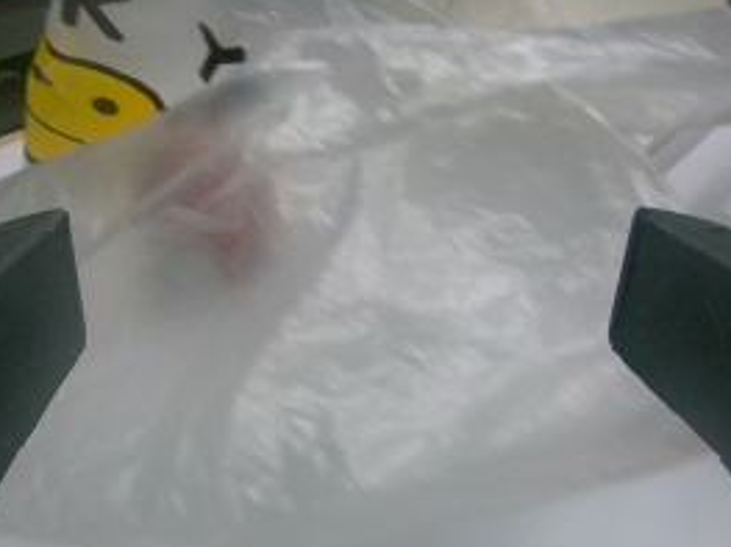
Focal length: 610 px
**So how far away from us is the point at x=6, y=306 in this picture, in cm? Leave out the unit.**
7.2

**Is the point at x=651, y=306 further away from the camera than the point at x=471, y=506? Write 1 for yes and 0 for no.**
0

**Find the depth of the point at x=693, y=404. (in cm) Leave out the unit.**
8.9

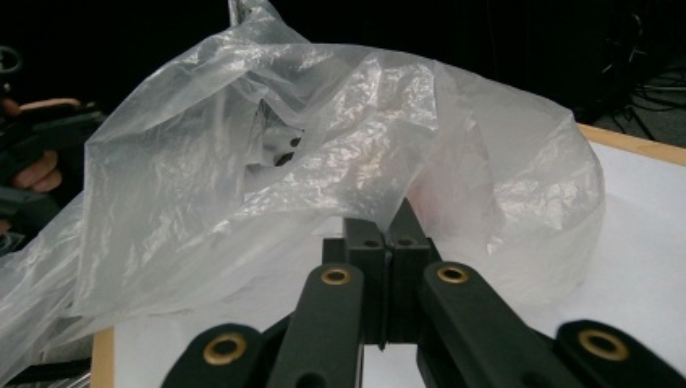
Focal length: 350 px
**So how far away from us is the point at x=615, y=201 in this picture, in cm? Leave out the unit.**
29.9

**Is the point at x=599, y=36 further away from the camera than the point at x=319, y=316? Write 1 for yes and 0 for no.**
1

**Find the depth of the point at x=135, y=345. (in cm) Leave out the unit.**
33.2

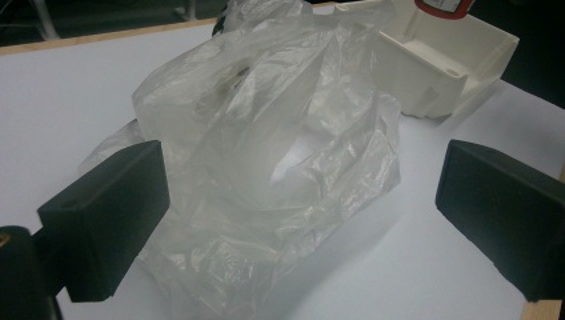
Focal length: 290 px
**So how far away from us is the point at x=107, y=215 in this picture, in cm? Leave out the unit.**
6.2

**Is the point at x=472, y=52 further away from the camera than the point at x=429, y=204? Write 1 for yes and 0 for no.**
1

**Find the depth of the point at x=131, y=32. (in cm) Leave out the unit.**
40.0

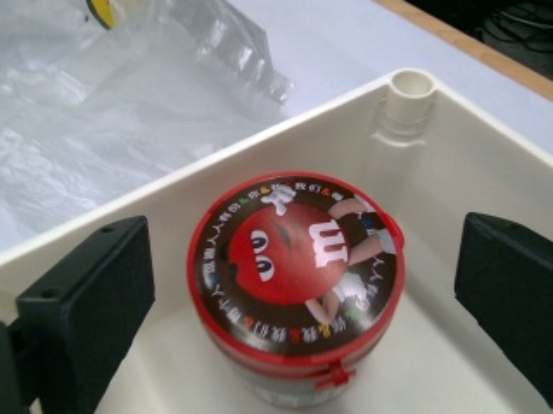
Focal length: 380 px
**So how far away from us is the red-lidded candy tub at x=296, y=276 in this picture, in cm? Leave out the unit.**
10.7

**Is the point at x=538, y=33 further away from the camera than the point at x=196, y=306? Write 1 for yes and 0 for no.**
1

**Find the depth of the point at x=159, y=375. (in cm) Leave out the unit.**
16.4

